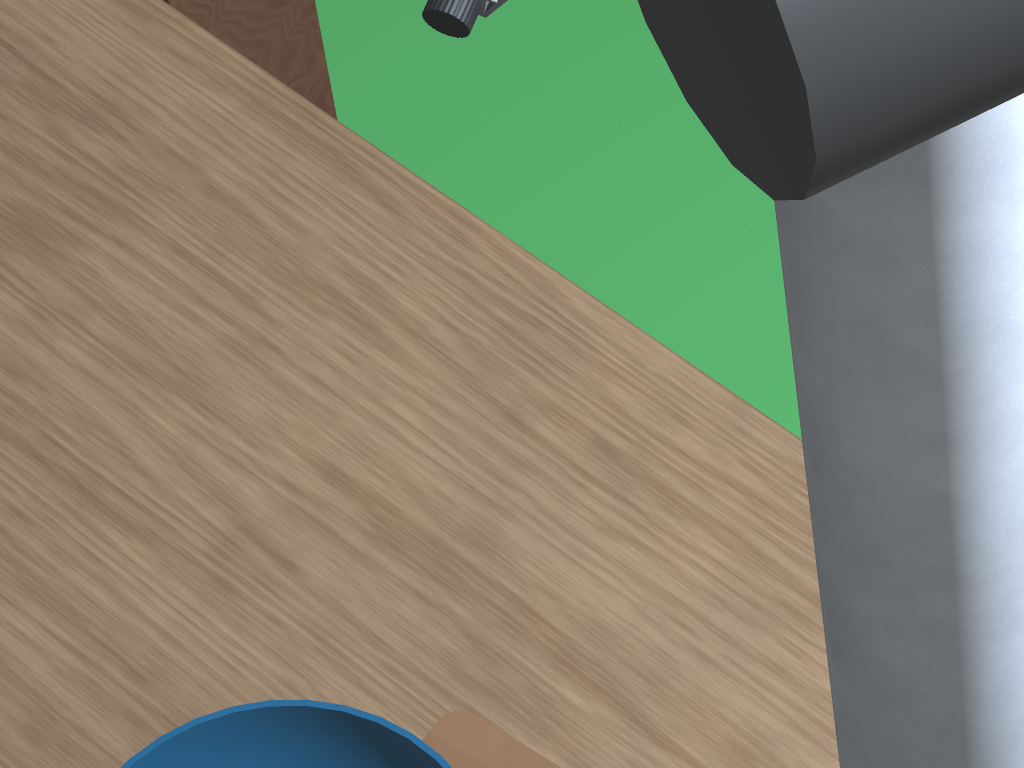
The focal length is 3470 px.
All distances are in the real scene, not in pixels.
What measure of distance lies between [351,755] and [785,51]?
72.8cm

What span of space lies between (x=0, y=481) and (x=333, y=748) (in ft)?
0.808

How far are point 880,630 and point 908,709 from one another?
0.127 feet

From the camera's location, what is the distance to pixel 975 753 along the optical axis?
43.18 inches

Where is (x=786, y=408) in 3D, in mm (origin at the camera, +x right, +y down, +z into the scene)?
(212, 19, 2677)

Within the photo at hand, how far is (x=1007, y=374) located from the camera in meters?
0.961

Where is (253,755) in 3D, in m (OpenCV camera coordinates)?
(-0.112, 0.161, 1.504)

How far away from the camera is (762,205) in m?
2.781

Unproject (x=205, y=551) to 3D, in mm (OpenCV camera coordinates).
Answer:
(-143, 78, 1616)

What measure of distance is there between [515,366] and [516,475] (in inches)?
2.39

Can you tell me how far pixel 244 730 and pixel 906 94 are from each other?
721mm

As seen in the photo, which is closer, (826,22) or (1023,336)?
(826,22)

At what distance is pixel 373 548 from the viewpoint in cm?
161.0

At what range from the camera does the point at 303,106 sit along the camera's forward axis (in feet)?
5.747

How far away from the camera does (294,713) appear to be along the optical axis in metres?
1.488

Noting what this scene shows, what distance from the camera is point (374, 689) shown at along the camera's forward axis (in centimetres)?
157.0

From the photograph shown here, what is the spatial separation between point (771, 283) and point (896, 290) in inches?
71.46

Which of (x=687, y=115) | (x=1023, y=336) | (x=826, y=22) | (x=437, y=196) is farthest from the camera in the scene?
(x=687, y=115)

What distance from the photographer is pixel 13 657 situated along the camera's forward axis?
1.592m

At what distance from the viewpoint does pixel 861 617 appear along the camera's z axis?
3.475ft

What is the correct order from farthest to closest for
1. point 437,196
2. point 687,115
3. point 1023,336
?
point 687,115 → point 437,196 → point 1023,336
